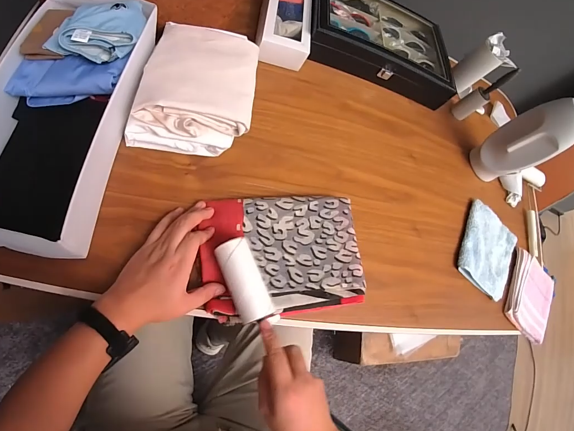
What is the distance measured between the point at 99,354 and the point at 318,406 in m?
0.263

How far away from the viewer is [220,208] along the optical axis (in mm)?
467

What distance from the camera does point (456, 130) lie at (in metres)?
0.752

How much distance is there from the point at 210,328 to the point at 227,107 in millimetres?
763

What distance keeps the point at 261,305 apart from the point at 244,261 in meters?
0.058

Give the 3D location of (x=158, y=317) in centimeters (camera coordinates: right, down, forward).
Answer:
(-15.4, 12.0, 37.5)

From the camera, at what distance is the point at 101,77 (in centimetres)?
37.0

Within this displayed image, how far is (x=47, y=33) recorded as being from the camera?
0.374 m

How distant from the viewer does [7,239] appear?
0.323 metres

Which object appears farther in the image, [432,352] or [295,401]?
[432,352]

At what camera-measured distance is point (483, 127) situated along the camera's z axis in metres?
0.804

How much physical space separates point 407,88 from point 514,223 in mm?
446

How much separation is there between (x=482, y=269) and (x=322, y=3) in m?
0.631

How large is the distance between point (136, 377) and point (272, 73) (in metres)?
0.577

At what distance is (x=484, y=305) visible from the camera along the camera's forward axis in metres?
0.620

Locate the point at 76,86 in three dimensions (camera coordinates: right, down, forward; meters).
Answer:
(-0.274, -0.181, 0.366)

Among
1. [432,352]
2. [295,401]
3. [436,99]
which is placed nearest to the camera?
[295,401]

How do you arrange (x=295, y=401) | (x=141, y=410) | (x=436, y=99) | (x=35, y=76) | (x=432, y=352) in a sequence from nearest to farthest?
1. (x=295, y=401)
2. (x=35, y=76)
3. (x=141, y=410)
4. (x=436, y=99)
5. (x=432, y=352)

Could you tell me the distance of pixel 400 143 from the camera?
2.153 ft

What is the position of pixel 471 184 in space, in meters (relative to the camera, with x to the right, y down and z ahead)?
(0.426, -0.081, 0.706)

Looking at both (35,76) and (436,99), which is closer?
(35,76)

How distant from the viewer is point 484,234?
2.134ft
